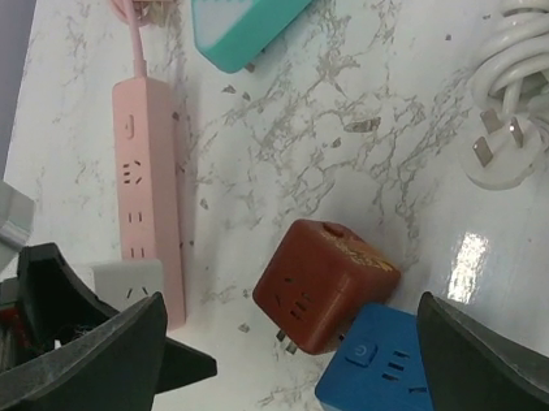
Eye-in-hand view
> If the image is revealed gradually from the bottom up, which of the red cube adapter at pixel (323, 275) or the pink power strip at pixel (145, 106) appears last?
(1) the red cube adapter (2) the pink power strip
2
> Which half of the photo would a careless crop have to discard to lose the pink power strip at pixel (145, 106), left or right?
(1) right (2) left
2
> Is the pink power strip at pixel (145, 106)'s pixel column index in the image lower than the blue cube at pixel (372, 392)'s?
(1) yes (2) no
1
> At a constant speed, which of the pink power strip at pixel (145, 106) or the blue cube at pixel (372, 392) would the camera reach sooner if heading straight for it?
(1) the blue cube (2) the pink power strip
1
